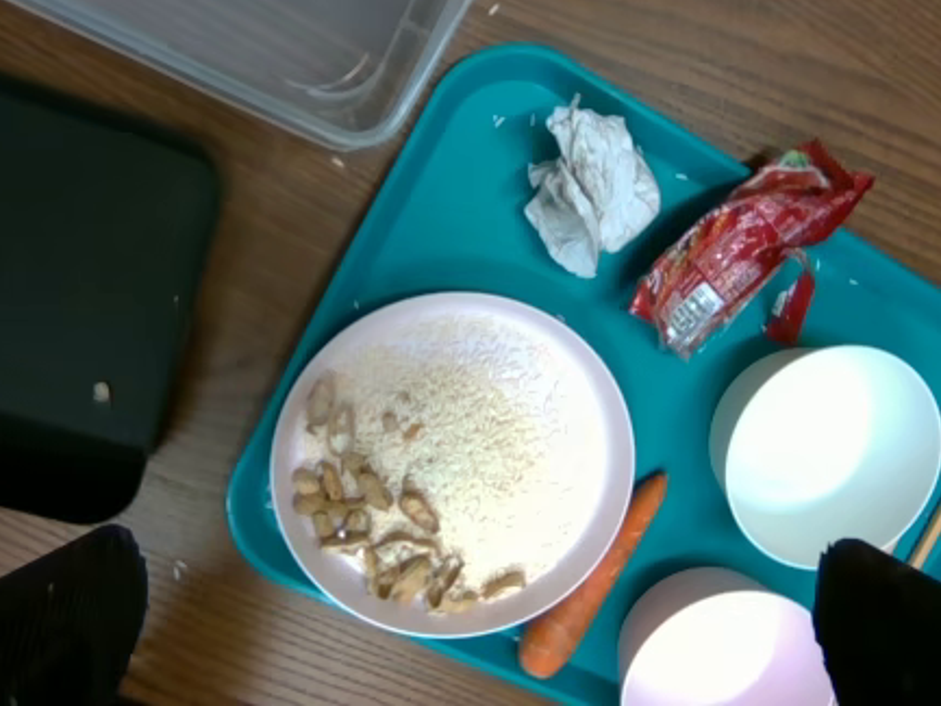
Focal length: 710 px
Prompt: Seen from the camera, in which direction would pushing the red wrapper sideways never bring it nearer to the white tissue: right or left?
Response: right

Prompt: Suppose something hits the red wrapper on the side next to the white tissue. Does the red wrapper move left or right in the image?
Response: right

